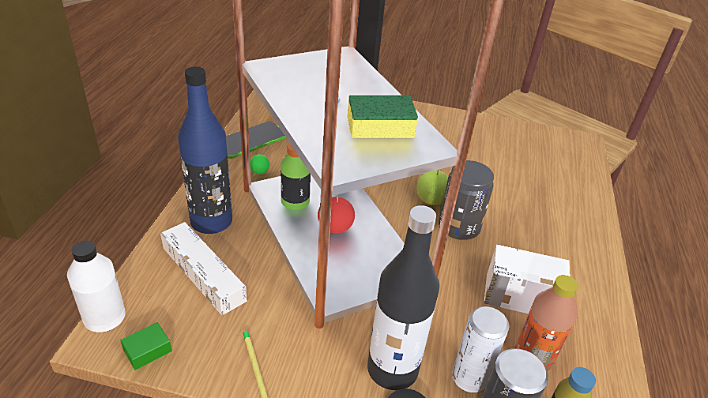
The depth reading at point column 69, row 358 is 84 cm.
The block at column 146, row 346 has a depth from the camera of 84 cm.
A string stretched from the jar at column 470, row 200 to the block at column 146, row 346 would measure 57 cm.
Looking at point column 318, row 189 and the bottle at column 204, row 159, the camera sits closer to the bottle at column 204, row 159.
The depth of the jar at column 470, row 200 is 102 cm.
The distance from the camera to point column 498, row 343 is 77 cm.
